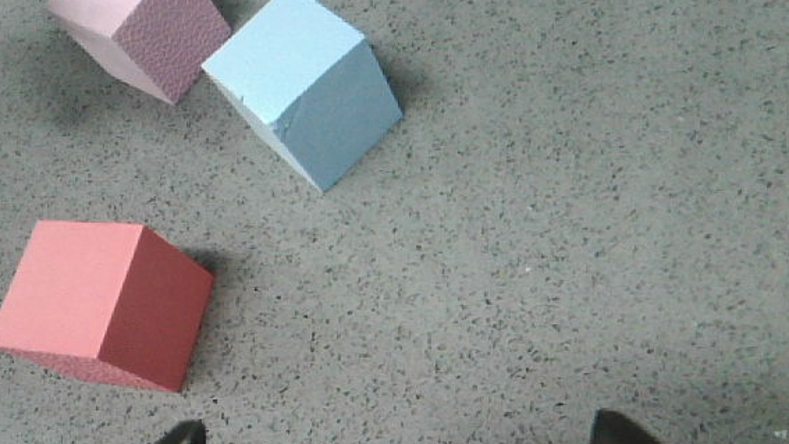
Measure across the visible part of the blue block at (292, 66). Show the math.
Real size ≈ 8.2 cm
Edge pixels: (248, 21), (369, 146)
Size in the image = √((369 − 248)² + (146 − 21)²) = 174 px
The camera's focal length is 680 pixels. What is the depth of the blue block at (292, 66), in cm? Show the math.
Distance from the camera = focal length × real size / size in the image = 680 × 8.2 / 174 = 32.0 cm
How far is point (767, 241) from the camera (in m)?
0.283
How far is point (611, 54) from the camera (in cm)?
33.9
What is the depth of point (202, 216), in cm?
37.2
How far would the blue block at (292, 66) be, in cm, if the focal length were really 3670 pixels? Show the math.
Distance from the camera = focal length × real size / size in the image = 3670 × 8.2 / 174 = 173.0 cm
